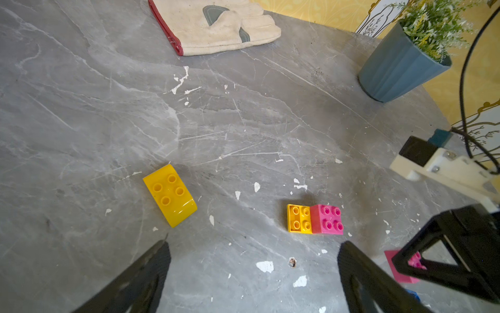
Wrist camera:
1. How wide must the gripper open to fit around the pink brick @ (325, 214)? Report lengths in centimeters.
3.6
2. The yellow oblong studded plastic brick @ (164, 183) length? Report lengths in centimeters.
6.0
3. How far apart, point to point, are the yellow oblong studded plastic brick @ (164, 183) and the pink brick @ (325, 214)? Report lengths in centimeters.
19.2
